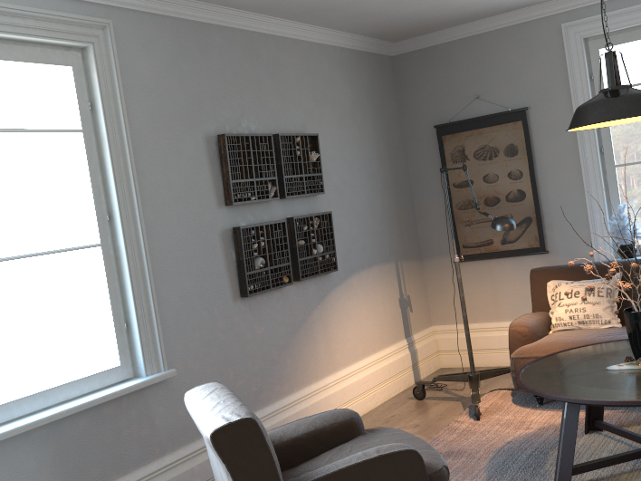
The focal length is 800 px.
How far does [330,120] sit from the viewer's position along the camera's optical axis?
5767 millimetres

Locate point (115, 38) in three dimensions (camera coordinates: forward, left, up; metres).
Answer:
(4.11, 1.04, 1.03)

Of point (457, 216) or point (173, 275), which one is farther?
point (457, 216)

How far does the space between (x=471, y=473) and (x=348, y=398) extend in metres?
1.53

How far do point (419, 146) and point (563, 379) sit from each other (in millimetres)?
3206

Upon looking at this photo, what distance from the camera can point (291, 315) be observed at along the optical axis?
512 centimetres

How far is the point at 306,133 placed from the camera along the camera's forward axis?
17.5 ft

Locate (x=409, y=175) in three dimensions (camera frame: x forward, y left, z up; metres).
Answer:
(6.74, -0.75, 0.55)

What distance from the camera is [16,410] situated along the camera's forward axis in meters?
3.46

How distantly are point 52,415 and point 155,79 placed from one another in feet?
6.02

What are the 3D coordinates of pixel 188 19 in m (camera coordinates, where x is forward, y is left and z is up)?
(4.59, 0.75, 1.26)

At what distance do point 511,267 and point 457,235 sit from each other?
20.3 inches

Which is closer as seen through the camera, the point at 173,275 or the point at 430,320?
the point at 173,275

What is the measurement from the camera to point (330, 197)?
5.66m

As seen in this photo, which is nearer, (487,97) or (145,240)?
(145,240)

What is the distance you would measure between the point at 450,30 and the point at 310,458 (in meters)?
4.01

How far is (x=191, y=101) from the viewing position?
454 cm

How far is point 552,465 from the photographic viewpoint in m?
4.02

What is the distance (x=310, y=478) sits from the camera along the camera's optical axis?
288 centimetres

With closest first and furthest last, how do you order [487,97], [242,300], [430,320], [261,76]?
[242,300] → [261,76] → [487,97] → [430,320]

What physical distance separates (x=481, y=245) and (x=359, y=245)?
3.70 feet

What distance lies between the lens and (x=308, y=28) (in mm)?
5547

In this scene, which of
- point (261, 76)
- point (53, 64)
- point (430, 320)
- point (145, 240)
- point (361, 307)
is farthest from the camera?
point (430, 320)
